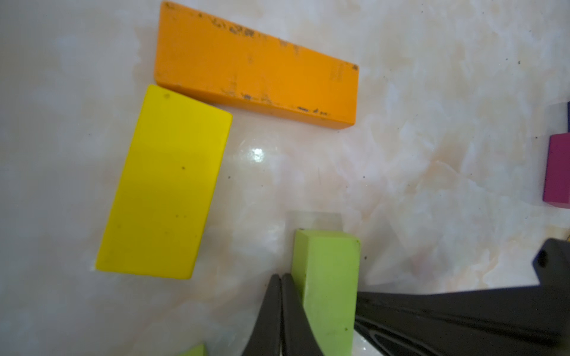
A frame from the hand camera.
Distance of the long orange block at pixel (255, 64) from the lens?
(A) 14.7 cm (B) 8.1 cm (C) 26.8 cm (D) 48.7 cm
(B) 8.1 cm

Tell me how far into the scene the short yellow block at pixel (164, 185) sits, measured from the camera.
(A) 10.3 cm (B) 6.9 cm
(B) 6.9 cm

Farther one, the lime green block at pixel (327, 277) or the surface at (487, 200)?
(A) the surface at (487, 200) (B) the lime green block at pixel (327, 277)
(A) the surface at (487, 200)

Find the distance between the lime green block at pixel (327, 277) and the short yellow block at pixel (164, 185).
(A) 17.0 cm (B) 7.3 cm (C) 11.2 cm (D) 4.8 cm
(B) 7.3 cm

